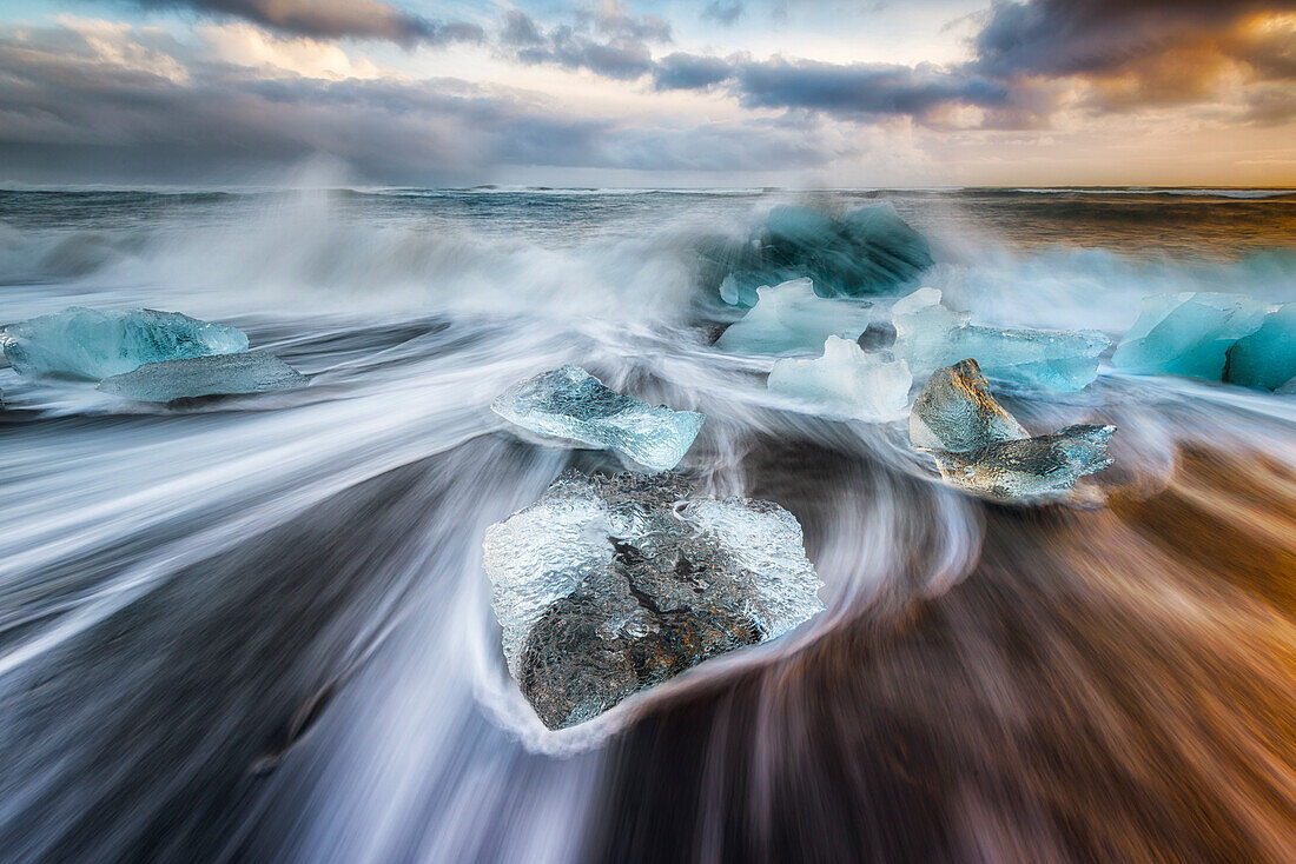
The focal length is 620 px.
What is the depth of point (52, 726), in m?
1.449
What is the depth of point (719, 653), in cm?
150.8
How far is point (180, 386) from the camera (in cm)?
308.3
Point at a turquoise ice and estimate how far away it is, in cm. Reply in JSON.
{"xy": [993, 345], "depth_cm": 333.4}
